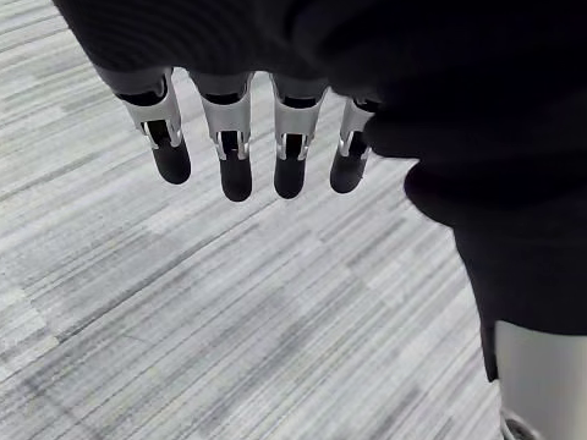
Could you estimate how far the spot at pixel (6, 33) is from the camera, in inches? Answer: 34.2 inches.
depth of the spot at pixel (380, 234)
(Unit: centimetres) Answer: 74.4 centimetres.
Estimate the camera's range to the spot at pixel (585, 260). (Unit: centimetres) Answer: 5.5 centimetres.
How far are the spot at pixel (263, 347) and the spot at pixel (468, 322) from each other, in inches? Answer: 15.2 inches.
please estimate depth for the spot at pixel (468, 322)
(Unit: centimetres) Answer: 67.2 centimetres.
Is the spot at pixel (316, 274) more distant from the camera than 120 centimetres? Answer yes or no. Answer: No.
